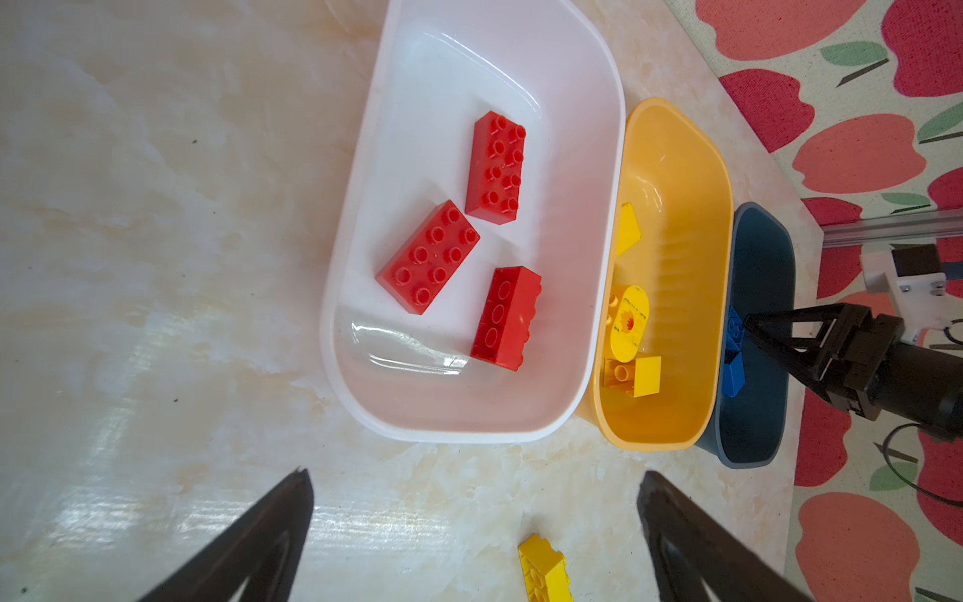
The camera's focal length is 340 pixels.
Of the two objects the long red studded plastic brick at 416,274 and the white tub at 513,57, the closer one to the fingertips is the long red studded plastic brick.
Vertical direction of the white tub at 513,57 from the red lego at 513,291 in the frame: up
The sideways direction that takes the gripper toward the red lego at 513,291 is right.
